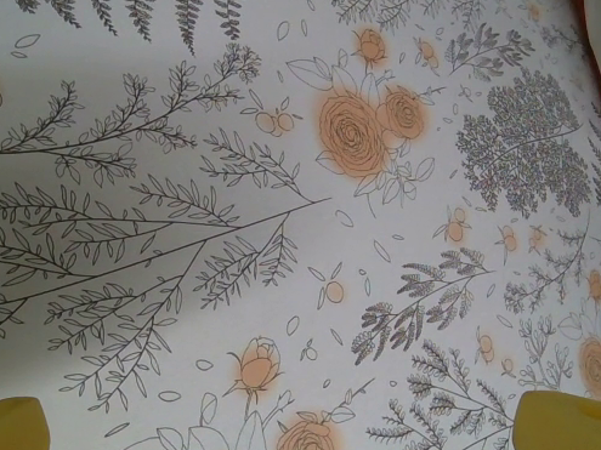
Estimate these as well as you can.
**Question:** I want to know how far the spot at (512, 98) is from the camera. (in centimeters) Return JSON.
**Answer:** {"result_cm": 32.0}

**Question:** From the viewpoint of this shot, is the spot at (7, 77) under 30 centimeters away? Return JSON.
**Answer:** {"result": true}

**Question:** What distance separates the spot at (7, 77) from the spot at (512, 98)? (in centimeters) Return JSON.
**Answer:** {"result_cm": 29.2}

